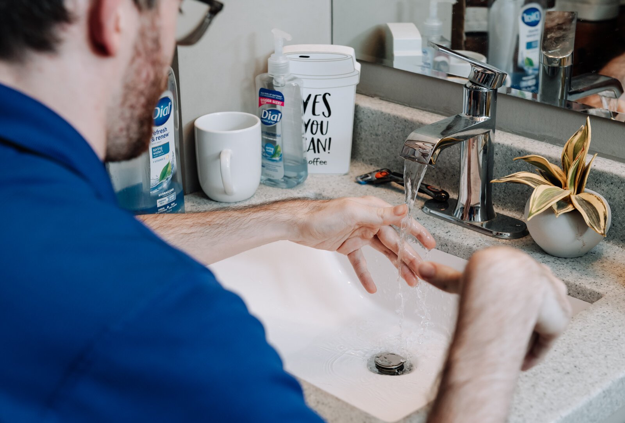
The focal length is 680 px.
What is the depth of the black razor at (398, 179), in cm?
118.8
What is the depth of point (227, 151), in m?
1.090
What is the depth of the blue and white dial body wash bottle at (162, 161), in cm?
100.9
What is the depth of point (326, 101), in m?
1.164
